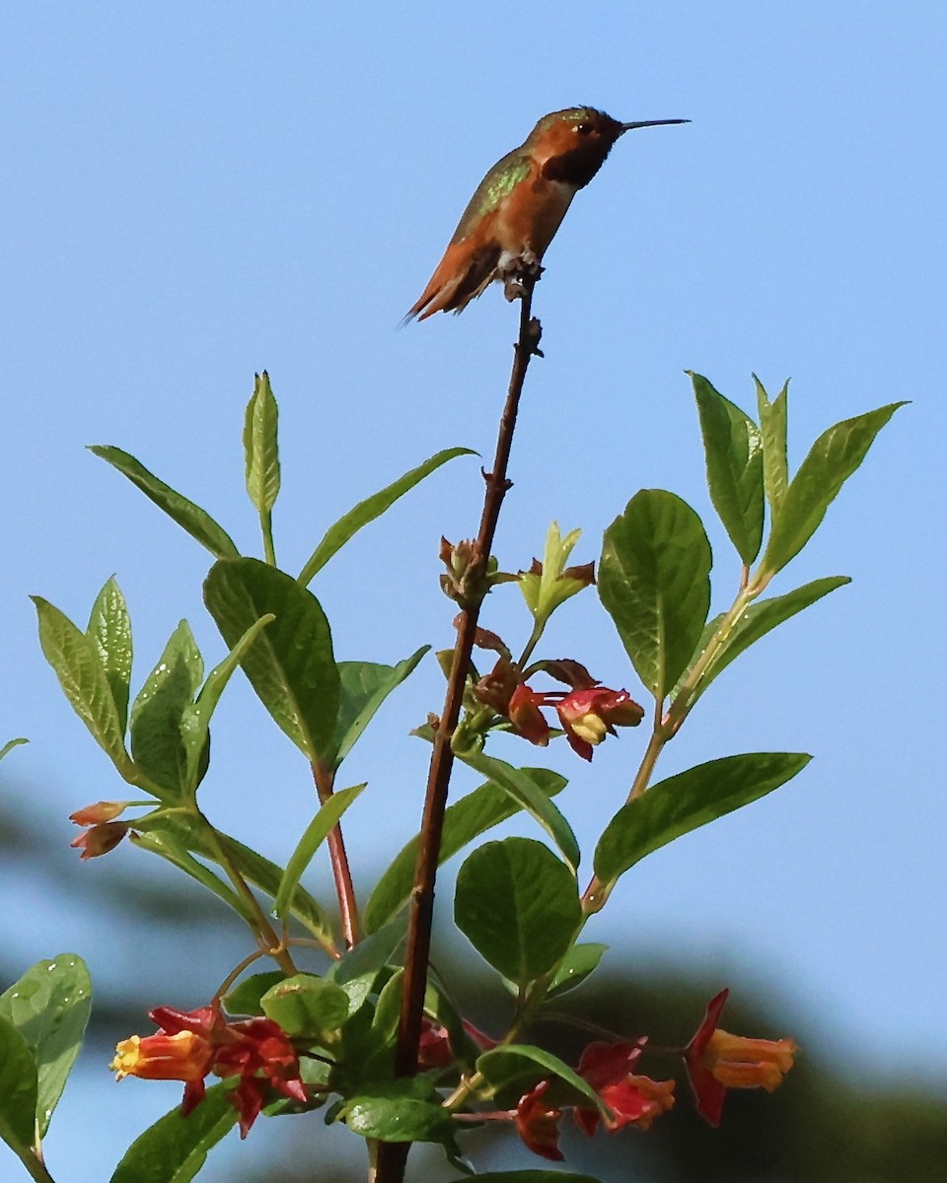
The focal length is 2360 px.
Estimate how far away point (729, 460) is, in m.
0.580
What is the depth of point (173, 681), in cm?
55.5
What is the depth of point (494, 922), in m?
0.515
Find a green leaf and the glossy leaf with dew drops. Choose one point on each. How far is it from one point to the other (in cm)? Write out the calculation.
Green leaf: pixel (689, 805), depth ≈ 52.4 cm
Glossy leaf with dew drops: pixel (657, 584), depth ≈ 54.4 cm
Difference across the image ≈ 5.0 cm
Depth difference = 54.4 − 52.4 = 2.0 cm
Total distance = √(difference across the image² + depth difference²) = √(5.0² + 2.0²) = 5.4 cm
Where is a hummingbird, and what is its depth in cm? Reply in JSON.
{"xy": [521, 206], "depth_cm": 61.4}
